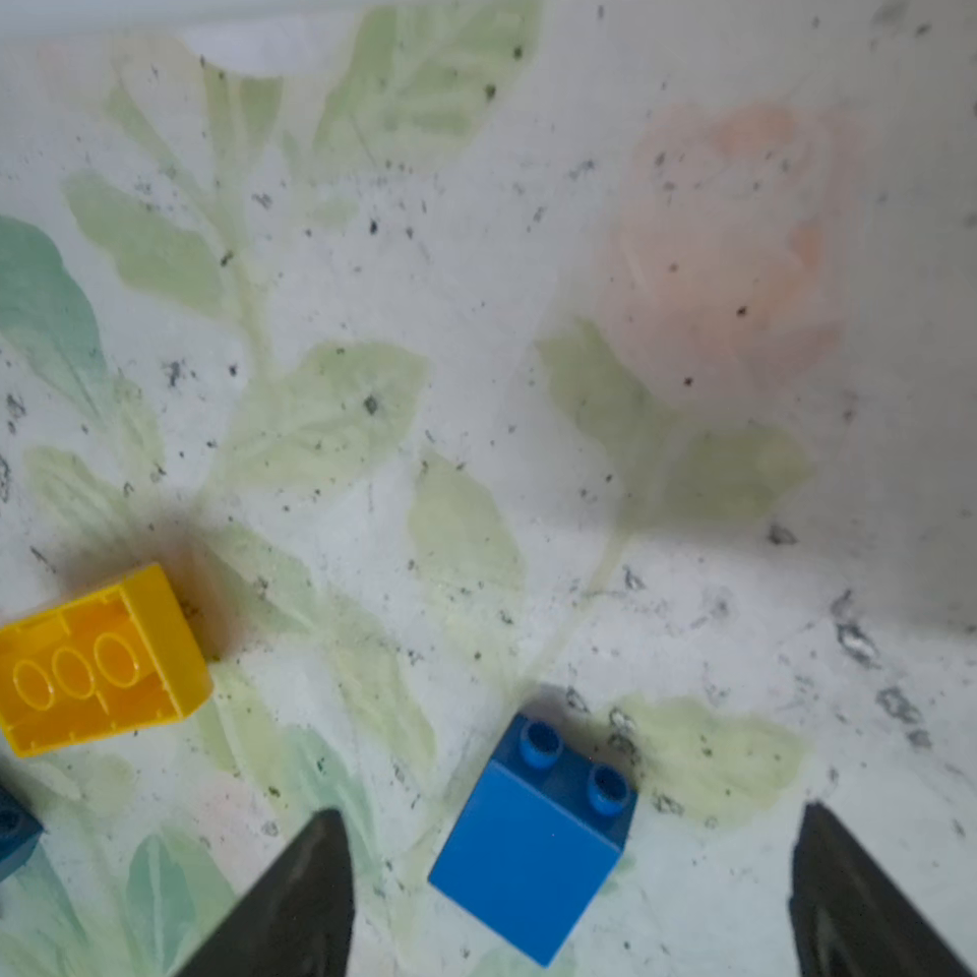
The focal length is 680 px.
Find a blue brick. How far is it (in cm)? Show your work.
Pixel: (532, 850)
Edges: (480, 920), (588, 756)
Span in pixels = sqrt((588 - 480)^2 + (920 - 756)^2) = 196 px
True span ≈ 4.2 cm
Distance from the camera = focal length * true span / span in pixels = 680 * 4.2 / 196 = 14.6 cm
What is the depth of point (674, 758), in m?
0.14
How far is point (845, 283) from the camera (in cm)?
11.1
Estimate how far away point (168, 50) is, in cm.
13.8
